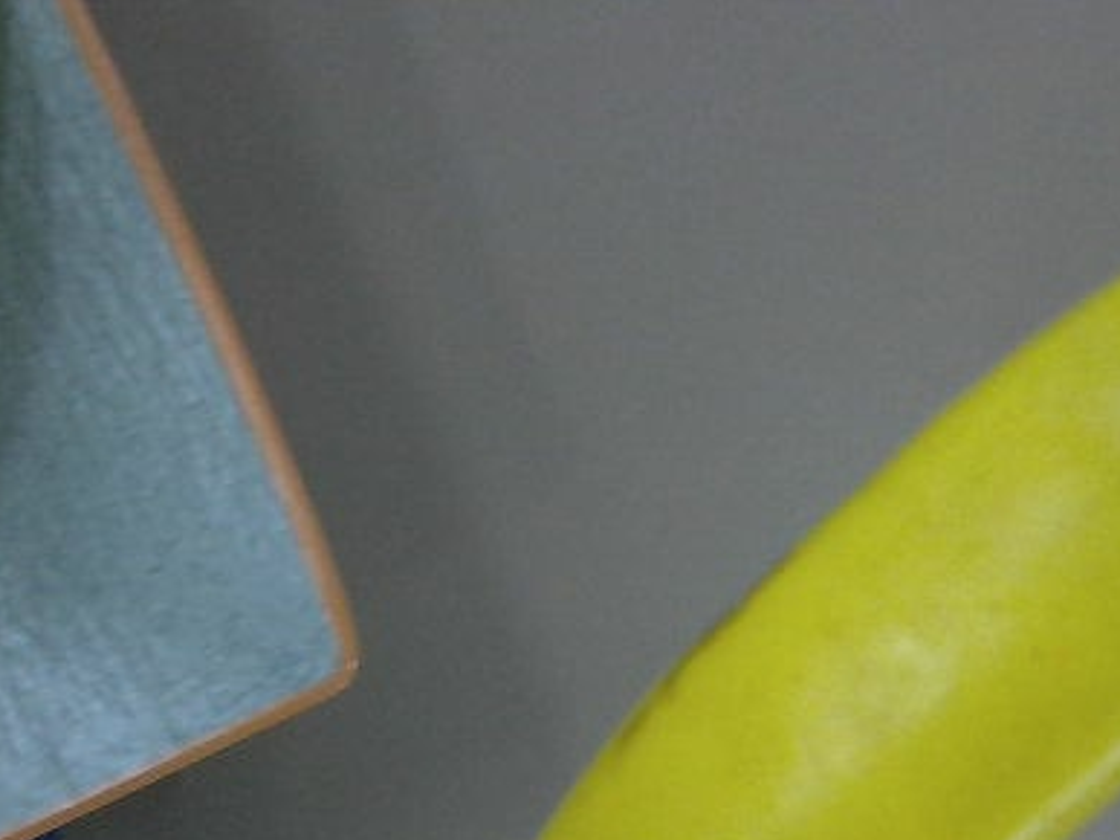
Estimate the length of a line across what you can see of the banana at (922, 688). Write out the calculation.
Physical size ~ 2.8 cm
Edge pixels: (785, 562), (1075, 829)
Size in pixels = sqrt((1075 - 785)**2 + (829 - 562)**2) = 394 px
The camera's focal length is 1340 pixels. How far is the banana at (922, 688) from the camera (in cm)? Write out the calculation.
Depth = focal length * physical size / size in pixels = 1340 * 2.8 / 394 = 9.5 cm
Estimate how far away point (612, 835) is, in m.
0.103
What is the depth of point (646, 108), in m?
0.311
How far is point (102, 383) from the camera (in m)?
0.232
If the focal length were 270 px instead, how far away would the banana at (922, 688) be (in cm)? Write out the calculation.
Depth = focal length * physical size / size in pixels = 270 * 2.8 / 394 = 1.9 cm
